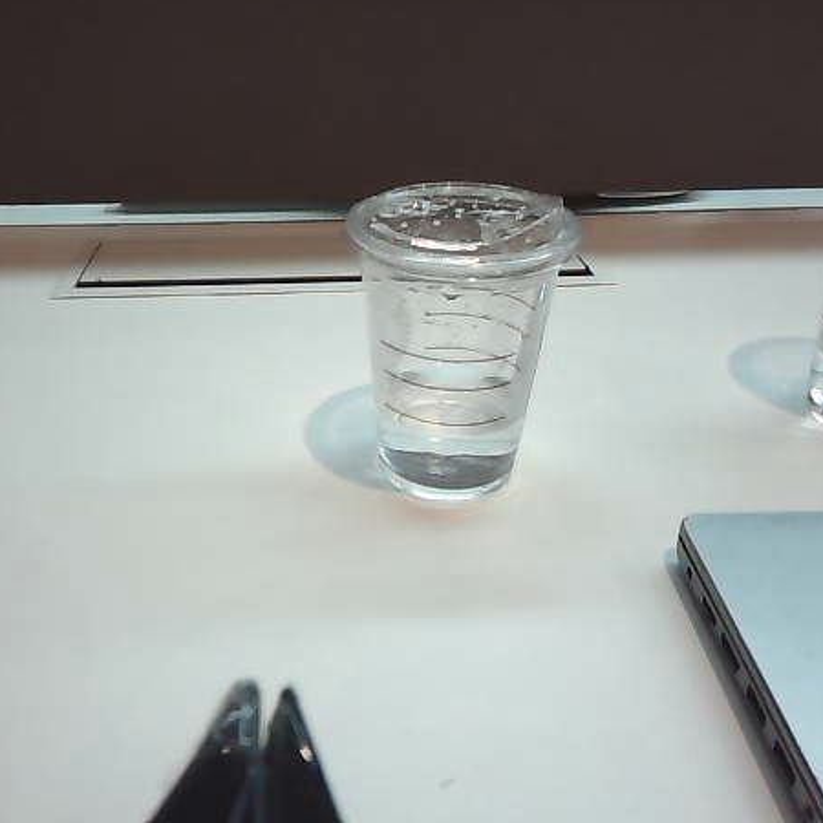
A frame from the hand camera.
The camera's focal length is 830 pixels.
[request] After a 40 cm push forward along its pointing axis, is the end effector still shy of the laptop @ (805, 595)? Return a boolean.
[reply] false
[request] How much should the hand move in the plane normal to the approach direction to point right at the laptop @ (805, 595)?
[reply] 6.8 in right, 5.2 in down
